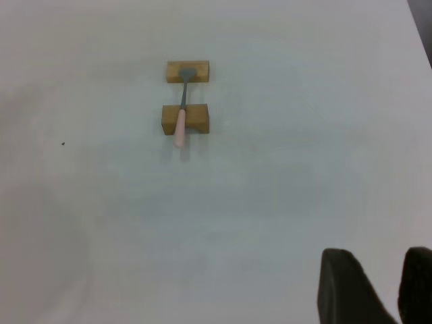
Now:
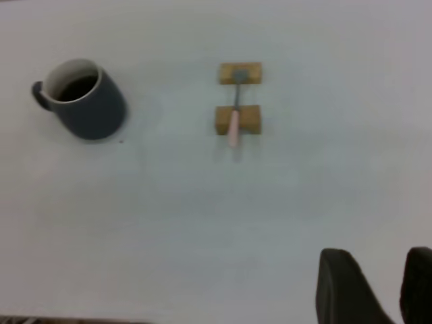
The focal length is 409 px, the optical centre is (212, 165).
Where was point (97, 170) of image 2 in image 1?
[33, 173]
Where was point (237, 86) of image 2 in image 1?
[185, 84]
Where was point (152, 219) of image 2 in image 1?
[94, 224]
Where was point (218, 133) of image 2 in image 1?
[164, 133]
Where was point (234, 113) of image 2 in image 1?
[181, 112]
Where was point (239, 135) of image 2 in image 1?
[187, 134]
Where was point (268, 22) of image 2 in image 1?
[216, 20]
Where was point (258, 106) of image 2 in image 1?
[206, 105]
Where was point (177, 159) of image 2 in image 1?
[122, 160]
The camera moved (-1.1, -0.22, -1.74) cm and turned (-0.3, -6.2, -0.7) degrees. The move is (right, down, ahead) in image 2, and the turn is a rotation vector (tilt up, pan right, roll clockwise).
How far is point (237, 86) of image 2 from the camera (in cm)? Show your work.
Match in image 1: (185, 84)
Lens distortion: small
Without the rotation = (185, 84) rotated by (0.3, 6.2, 0.7) degrees = (230, 82)
Parallax in x = 230 − 237 = -7 px, too small to triangulate
Depth by eye ≈ 57.8 cm
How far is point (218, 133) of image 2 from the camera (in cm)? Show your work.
Match in image 1: (164, 133)
Lens distortion: small
Without the rotation = (164, 133) rotated by (0.3, 6.2, 0.7) degrees = (209, 131)
Parallax in x = 209 − 218 = -9 px, too small to triangulate
Depth by eye ≈ 55.3 cm
